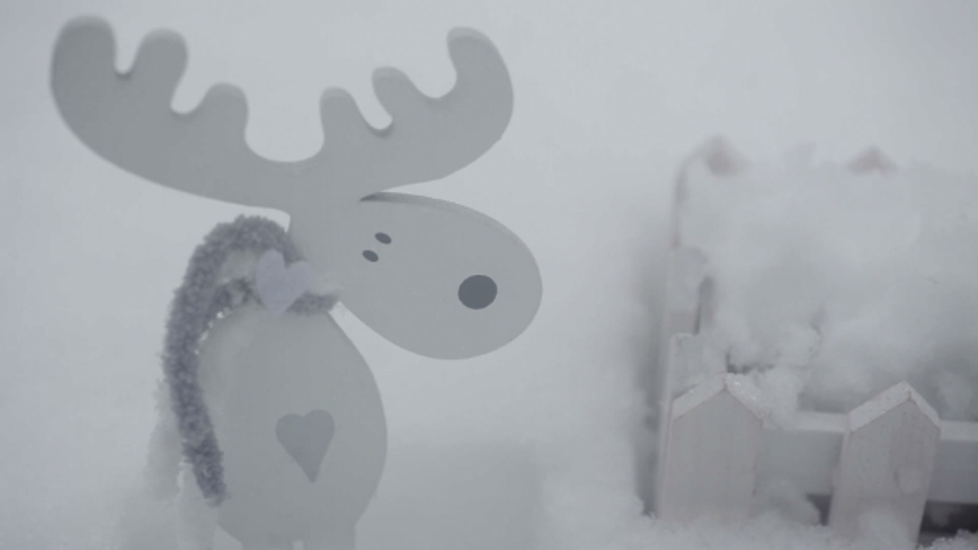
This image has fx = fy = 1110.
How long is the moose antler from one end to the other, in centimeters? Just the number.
9.6
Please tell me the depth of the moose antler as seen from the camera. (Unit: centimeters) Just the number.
24.1
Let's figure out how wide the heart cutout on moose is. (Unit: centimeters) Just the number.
1.3
